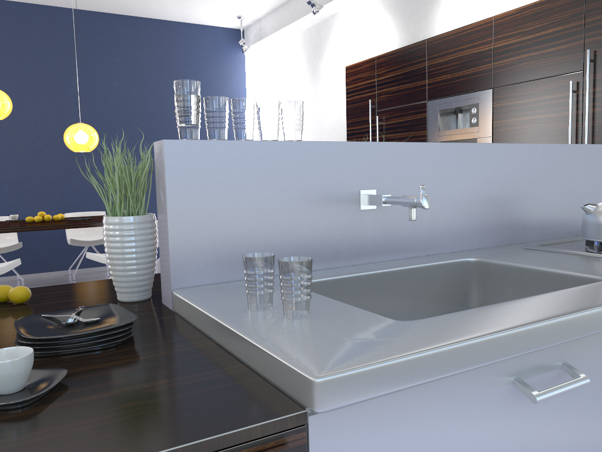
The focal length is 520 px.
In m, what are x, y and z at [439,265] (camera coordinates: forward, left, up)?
(1.70, -0.45, -0.13)

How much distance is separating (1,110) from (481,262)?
5.15 metres

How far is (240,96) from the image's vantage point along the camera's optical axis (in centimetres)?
822

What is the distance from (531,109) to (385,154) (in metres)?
3.00

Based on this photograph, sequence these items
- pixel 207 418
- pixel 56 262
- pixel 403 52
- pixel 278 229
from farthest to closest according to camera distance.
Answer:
pixel 56 262, pixel 403 52, pixel 278 229, pixel 207 418

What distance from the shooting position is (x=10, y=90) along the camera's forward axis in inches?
262

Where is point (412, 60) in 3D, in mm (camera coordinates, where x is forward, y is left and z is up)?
(5285, -1135, 1678)

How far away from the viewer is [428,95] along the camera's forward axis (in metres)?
5.13

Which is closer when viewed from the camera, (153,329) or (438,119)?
(153,329)

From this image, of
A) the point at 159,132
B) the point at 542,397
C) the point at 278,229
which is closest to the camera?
the point at 542,397

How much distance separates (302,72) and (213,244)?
20.6 feet

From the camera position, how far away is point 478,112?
4617 mm

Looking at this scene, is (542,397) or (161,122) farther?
(161,122)

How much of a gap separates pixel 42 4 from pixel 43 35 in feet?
1.29

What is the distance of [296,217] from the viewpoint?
1.55m

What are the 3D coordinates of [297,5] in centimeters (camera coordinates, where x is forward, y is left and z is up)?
(672, 5, 284)

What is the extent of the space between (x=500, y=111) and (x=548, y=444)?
382cm

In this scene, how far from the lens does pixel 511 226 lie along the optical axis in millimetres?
2027

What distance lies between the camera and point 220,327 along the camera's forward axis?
107 cm

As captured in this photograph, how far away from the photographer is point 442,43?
492 centimetres

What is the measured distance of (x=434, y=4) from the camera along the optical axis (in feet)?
16.6

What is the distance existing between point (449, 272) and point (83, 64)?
6.76m

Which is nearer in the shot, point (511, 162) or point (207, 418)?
point (207, 418)
